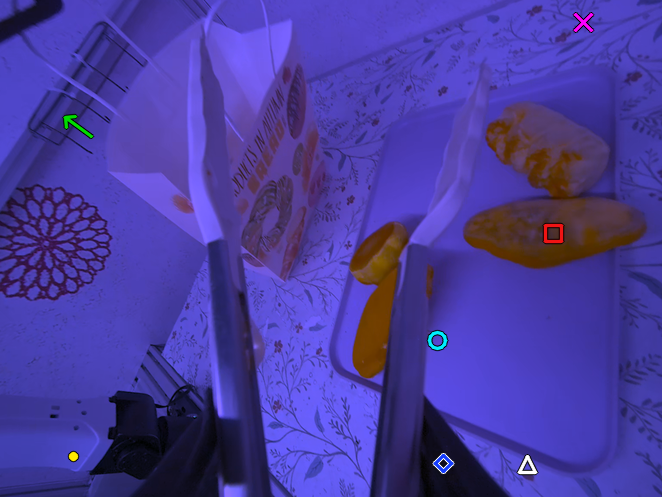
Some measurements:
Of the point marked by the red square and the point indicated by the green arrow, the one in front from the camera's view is the point marked by the red square.
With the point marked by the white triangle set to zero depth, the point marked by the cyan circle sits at 0.073 meters.
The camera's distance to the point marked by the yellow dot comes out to 0.328 meters.
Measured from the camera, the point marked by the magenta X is 0.363 meters away.
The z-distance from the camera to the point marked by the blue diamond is 0.068 meters.
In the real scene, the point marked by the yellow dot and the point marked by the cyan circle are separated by 0.432 meters, point to point.
